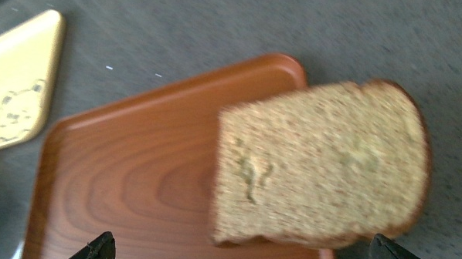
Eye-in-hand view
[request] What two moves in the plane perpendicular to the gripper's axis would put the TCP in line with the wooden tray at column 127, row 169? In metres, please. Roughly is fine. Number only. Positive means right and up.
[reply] [-0.10, -0.08]
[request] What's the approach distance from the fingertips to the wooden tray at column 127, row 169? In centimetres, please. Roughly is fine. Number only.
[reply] 20
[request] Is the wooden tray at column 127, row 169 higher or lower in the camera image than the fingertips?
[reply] higher
